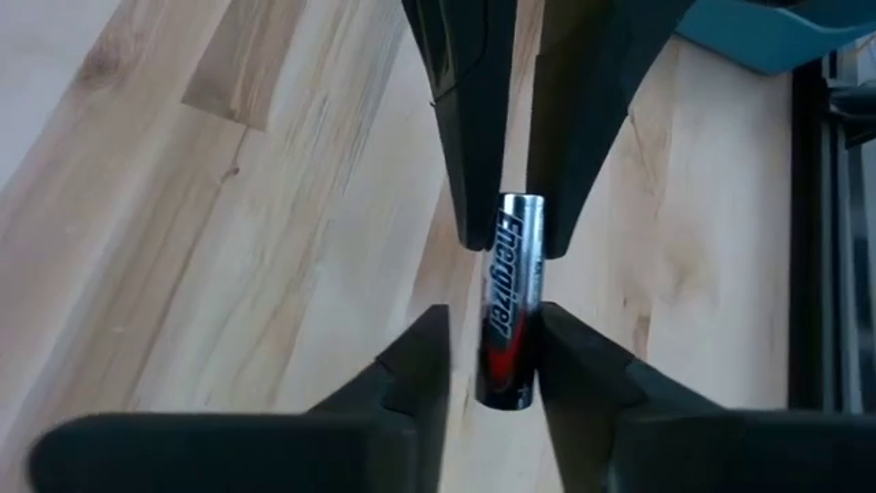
Prompt: what's the forward distance to the teal bin at pixel [768, 39] from the fingertips along the gripper's axis
I need it in inches.
Response: Roughly 8.1 in.

Prompt: Say how far the tool tip is from the battery at pixel [515, 255]. I need it in inches.
Response: Roughly 0.9 in.

Prompt: If I wanted my jaws lined up with the teal bin at pixel [768, 39], how far would I slide sideways? I need it in inches.
Response: Right: 7.5 in.

Prompt: To have my jaws aim straight at the teal bin at pixel [768, 39], which way in my camera view: up or down?
Response: Up.

